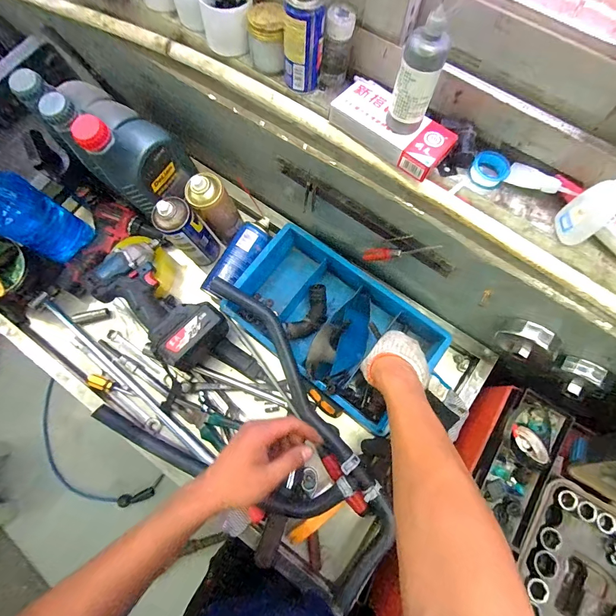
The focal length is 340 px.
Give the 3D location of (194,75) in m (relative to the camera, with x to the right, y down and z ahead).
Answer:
(-0.165, -0.338, 0.495)

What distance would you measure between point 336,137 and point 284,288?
32.2cm

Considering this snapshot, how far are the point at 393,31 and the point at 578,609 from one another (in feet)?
2.56

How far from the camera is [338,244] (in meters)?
0.68

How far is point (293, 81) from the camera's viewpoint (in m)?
0.42

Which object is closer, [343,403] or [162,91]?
[343,403]

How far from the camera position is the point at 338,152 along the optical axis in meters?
0.44

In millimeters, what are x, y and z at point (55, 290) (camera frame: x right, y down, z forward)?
(-500, -35, 675)

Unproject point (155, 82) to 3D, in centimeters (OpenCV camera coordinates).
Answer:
(-27.7, -40.8, 61.8)

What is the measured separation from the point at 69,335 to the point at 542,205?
2.807 feet

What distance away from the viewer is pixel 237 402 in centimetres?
62.6

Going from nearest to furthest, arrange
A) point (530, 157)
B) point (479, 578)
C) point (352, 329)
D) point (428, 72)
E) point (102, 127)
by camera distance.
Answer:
1. point (479, 578)
2. point (428, 72)
3. point (530, 157)
4. point (102, 127)
5. point (352, 329)

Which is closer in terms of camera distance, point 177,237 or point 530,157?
point 530,157

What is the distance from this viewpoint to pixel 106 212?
68.7 centimetres

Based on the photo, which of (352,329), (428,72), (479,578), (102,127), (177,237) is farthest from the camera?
(352,329)

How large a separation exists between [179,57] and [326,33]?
0.22 metres

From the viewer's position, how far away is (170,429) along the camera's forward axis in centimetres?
61.8

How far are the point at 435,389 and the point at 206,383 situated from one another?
410 mm

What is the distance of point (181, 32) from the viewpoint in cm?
47.6

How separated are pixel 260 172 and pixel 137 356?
1.402ft

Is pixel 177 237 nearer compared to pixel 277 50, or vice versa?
pixel 277 50

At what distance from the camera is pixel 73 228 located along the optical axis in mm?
691

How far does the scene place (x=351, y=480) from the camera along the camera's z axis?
1.713ft
